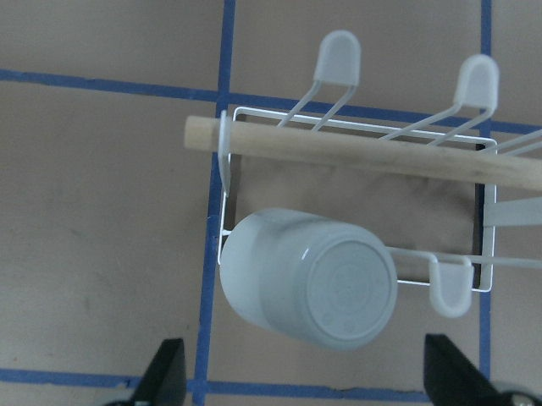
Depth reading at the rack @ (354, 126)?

Around 33.4 centimeters.

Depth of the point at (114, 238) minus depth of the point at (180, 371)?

Around 17.6 centimeters.

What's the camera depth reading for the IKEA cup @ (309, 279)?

Around 16.5 centimeters.

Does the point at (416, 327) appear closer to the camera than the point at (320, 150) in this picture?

Nope.

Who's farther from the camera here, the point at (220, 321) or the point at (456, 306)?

The point at (220, 321).

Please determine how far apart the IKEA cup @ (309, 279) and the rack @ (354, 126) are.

Around 20.2 centimeters.

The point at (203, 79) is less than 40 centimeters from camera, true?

Yep.

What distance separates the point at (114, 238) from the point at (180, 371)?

Around 20.2 centimeters.

